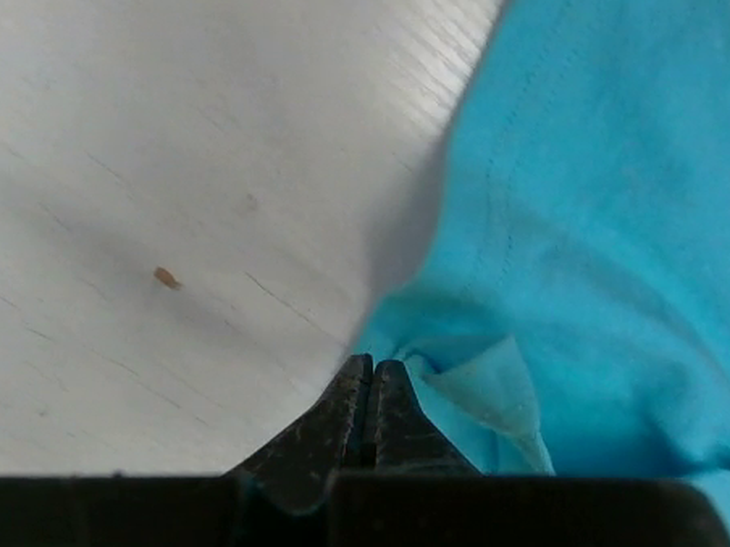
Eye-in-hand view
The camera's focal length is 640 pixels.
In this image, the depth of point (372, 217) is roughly 16.0 centimeters.
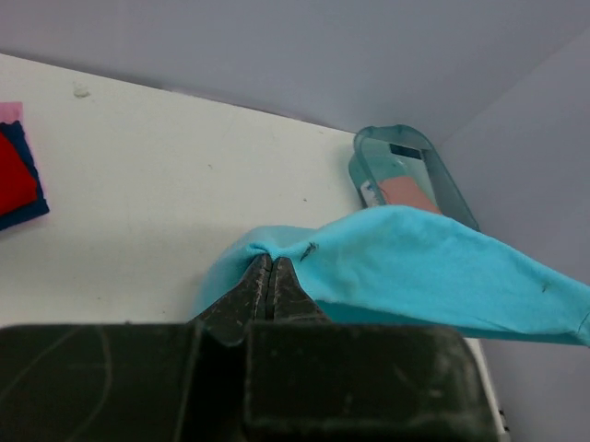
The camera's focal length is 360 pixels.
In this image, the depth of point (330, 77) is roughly 75.8 centimeters.
